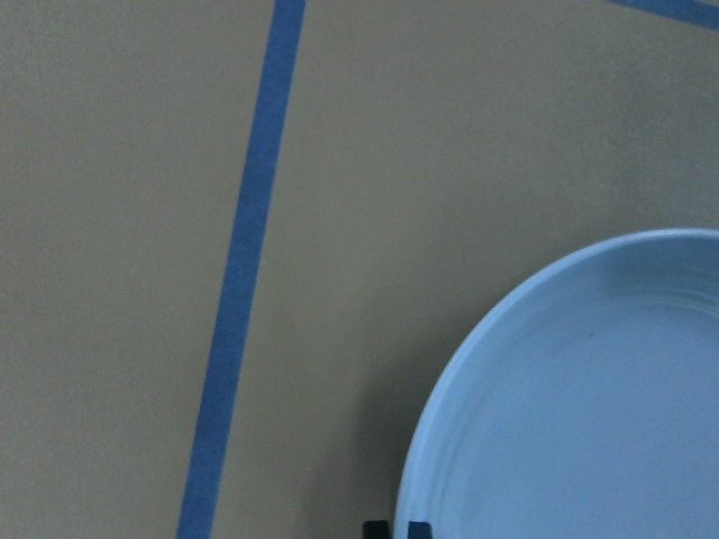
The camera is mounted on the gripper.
the spot at pixel (426, 298) z-depth	7 in
the spot at pixel (72, 401) z-depth	6 in
the light blue plate at (585, 393) z-depth	7 in
the spot at pixel (106, 108) z-depth	6 in
the spot at pixel (406, 234) z-depth	7 in
the spot at pixel (254, 349) z-depth	6 in
depth to the spot at pixel (637, 475)	7 in
